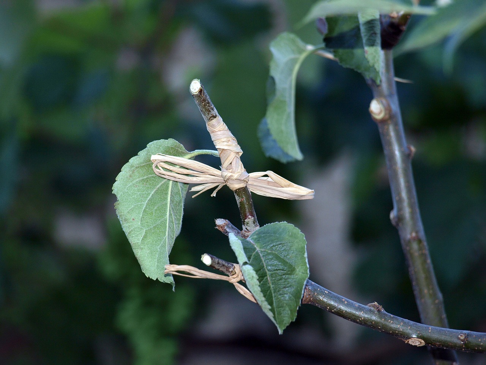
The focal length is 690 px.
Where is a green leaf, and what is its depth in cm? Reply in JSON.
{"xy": [151, 208], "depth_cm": 31.7}
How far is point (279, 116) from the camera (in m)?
0.38
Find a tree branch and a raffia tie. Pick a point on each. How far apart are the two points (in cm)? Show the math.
Tree branch: pixel (240, 192), depth ≈ 30.7 cm
Raffia tie: pixel (227, 170), depth ≈ 30.4 cm
Offset in the image plane ≈ 1.2 cm
Depth offset = 30.7 − 30.4 = 0.3 cm
Distance = √(offset in the image plane² + depth offset²) = √(1.2² + 0.3²) = 1.2 cm
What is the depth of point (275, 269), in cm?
28.7
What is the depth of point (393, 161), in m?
0.37
